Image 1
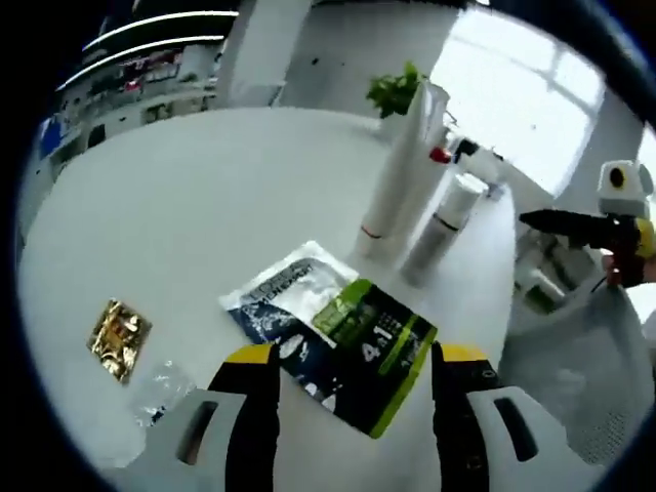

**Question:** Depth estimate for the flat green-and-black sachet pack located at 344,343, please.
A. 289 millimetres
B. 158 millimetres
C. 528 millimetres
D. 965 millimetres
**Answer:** B

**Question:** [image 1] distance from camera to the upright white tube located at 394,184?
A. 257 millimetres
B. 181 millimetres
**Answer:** B

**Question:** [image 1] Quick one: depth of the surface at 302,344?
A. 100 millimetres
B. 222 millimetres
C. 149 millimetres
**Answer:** C

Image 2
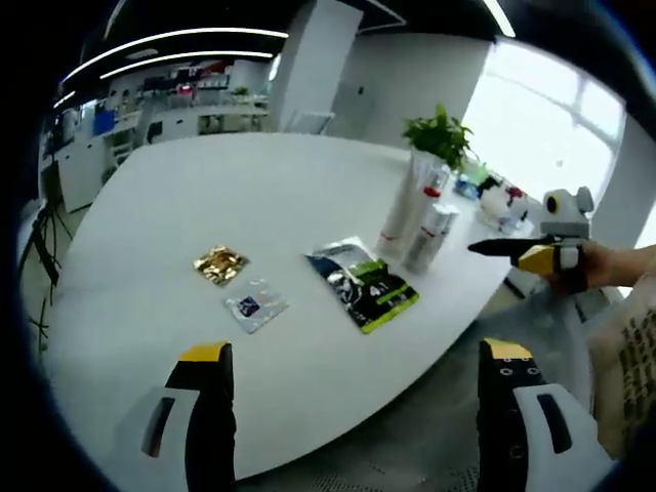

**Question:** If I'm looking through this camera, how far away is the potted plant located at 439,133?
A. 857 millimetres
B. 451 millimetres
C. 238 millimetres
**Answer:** A

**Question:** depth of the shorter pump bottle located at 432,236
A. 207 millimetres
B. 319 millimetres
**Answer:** B

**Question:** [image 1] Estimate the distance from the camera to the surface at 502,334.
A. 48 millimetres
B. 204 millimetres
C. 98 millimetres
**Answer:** B

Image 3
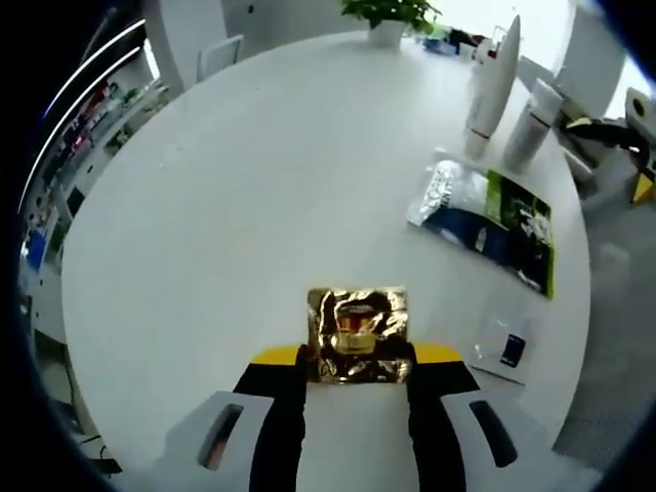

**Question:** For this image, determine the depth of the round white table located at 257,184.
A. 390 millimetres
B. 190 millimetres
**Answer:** B

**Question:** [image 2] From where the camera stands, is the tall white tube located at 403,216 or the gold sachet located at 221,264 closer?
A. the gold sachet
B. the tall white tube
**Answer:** A

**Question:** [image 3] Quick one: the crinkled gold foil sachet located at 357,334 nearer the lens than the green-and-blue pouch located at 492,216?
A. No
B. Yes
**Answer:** B

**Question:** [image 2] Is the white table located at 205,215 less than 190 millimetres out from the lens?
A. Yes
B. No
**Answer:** B

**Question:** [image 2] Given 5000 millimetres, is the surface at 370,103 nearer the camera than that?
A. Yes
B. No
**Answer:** A

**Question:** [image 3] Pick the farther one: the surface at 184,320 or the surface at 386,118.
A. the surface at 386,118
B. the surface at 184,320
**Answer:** A

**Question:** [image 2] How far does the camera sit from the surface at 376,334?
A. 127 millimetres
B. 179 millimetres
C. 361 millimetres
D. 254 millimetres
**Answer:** D

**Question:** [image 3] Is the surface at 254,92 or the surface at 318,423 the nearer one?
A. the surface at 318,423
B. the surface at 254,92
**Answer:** A

